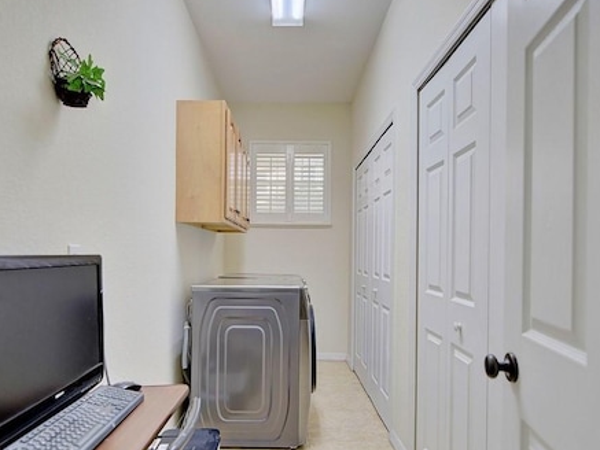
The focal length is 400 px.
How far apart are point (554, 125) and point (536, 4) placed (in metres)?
0.30

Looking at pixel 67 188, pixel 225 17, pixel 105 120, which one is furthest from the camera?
pixel 225 17

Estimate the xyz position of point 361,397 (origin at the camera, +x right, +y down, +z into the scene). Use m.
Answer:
(0.53, 1.51, 3.45)

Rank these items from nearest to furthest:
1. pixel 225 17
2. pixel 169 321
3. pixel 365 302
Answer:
pixel 169 321
pixel 225 17
pixel 365 302

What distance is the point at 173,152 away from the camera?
2.58 metres

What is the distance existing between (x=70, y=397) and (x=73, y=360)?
0.10 metres

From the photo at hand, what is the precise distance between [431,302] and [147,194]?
60.9 inches

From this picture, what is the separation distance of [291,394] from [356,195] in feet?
8.01

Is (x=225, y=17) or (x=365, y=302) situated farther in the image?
(x=365, y=302)

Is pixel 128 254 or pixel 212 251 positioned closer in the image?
pixel 128 254

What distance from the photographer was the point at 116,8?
1.76 metres

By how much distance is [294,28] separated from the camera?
3.22m

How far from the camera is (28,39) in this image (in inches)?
44.4

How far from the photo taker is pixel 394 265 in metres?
2.63

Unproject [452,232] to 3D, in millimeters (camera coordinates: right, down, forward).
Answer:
(643, 38, 1746)

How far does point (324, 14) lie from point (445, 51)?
150 cm

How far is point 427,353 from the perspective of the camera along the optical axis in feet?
6.54

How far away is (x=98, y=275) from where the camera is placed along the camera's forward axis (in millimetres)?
1215

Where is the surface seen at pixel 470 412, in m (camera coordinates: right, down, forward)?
(0.64, 0.72, 1.52)

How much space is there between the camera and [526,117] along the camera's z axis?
96 cm

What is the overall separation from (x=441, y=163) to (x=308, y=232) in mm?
2909

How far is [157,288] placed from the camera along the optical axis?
7.25 feet

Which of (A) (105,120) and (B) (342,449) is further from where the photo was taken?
(B) (342,449)
